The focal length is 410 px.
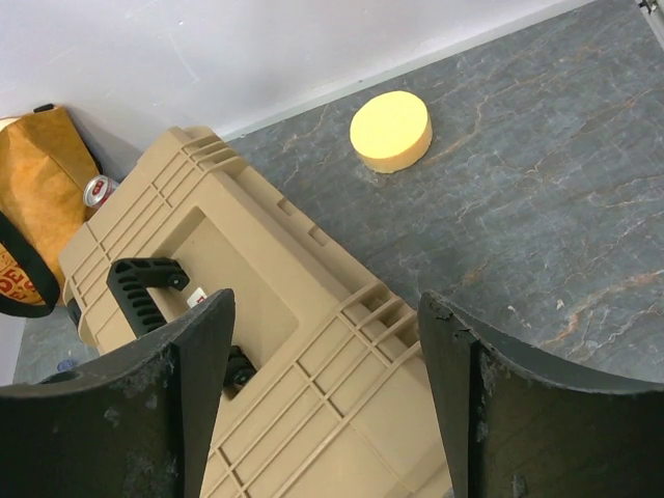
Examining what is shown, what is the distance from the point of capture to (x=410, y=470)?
237 mm

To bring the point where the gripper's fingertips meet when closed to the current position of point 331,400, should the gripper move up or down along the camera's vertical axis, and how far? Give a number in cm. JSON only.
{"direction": "down", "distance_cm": 8.2}

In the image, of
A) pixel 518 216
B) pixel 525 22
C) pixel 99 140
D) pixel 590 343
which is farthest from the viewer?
pixel 99 140

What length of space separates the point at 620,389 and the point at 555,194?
0.466 metres

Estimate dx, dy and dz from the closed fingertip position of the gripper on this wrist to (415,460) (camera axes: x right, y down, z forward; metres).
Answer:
(0.052, 0.106, 0.088)

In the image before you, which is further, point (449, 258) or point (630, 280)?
point (449, 258)

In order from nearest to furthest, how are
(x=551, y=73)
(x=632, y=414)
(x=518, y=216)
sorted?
(x=632, y=414) → (x=518, y=216) → (x=551, y=73)

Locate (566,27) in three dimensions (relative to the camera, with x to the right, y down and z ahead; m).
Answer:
(0.312, -0.294, 0.530)

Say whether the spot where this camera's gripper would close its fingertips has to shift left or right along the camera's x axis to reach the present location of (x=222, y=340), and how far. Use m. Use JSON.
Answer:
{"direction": "left", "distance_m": 0.034}

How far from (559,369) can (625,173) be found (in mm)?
472

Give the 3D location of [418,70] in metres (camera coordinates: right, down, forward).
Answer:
(0.133, -0.271, 0.608)

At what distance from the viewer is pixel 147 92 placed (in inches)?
25.94

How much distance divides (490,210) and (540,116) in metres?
0.137

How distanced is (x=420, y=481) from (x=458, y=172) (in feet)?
1.270

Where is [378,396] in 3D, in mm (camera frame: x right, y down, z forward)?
(30, 93, 257)

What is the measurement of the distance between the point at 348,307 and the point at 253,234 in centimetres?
10.9

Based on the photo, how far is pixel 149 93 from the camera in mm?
661

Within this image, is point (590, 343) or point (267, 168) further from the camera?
point (267, 168)

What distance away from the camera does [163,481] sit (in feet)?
0.282

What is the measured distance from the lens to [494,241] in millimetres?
476

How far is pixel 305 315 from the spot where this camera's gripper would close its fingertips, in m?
0.152

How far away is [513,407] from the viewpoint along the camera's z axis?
0.076m

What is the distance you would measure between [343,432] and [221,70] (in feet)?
1.879

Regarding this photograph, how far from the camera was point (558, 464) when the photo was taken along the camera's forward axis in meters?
0.064

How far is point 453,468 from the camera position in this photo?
11.1cm

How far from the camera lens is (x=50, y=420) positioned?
0.051 metres

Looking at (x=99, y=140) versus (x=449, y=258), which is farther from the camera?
(x=99, y=140)
